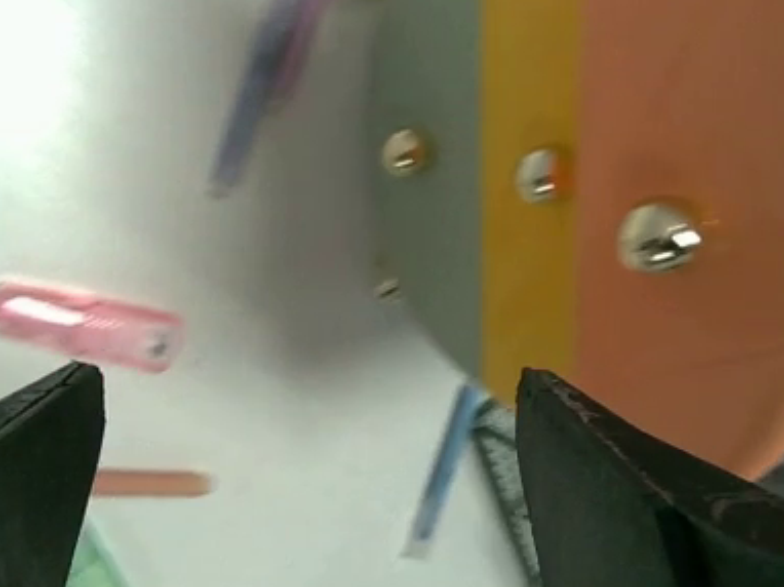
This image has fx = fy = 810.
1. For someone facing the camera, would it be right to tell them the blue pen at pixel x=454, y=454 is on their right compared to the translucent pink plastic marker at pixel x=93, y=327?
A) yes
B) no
B
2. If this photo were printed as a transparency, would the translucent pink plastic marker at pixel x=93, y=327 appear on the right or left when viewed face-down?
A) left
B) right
B
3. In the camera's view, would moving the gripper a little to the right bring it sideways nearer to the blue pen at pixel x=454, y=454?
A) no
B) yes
B
